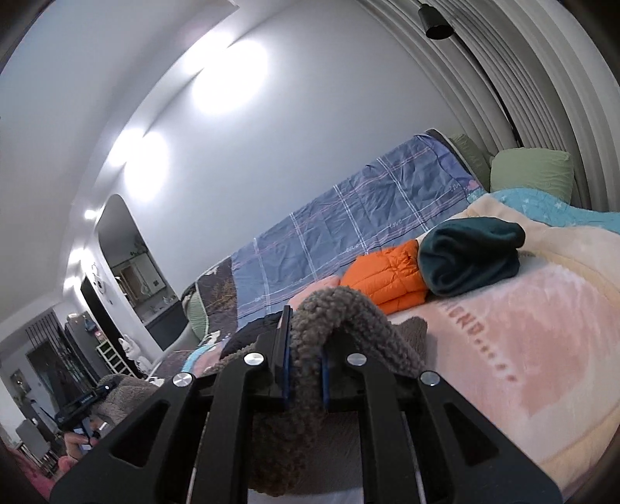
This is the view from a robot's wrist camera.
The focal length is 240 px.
Prompt: the depth at the spot at pixel (365, 121) in meters?
Response: 1.29

Prompt: what is distance of the spot at pixel (250, 64) to the camera
Measure in meters.
Response: 1.36

Prompt: Can you tell if the spot at pixel (144, 305) is closer to the camera than the spot at pixel (269, 243)? Write 1 for yes and 0 for no.
Response: 0

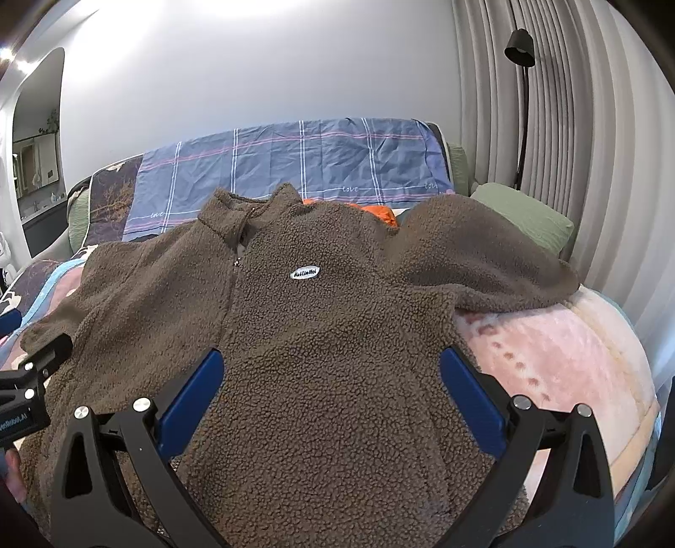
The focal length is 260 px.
Prompt: the depth at the spot at pixel (459, 283) in meters?
Response: 0.31

Prompt: what is distance of the spot at pixel (469, 208) to the camera
Measure in meters.
Response: 0.35

Prompt: Can you tell if the spot at pixel (251, 242) is closer to the camera than the spot at pixel (200, 476)? Write 1 for yes and 0 for no.
Response: 0

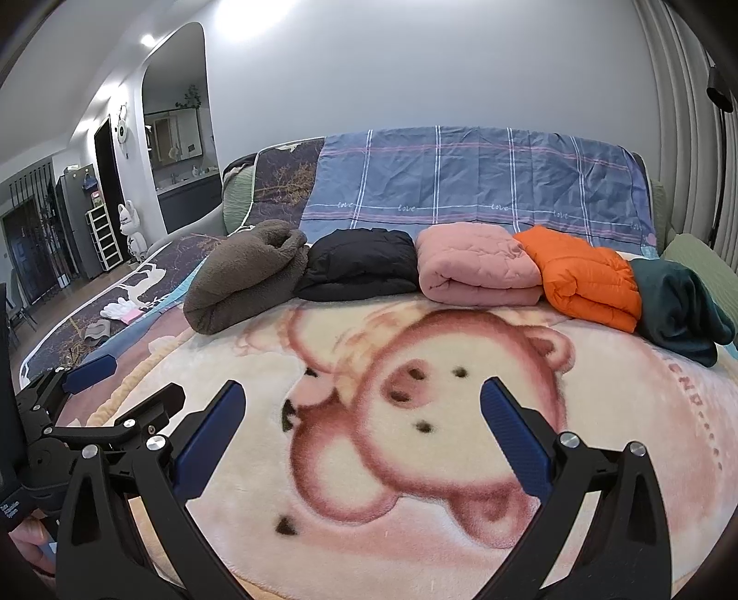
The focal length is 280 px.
Prompt: the depth at the spot at pixel (342, 122) in meters?
Response: 1.22

Prompt: what is distance of the spot at pixel (527, 165) to the camera
Measure in meters.
Response: 0.90

Prompt: Can you tell if the spot at pixel (452, 446) is closer to the camera than the spot at pixel (410, 217)? Write 1 for yes and 0 for no.
Response: 1

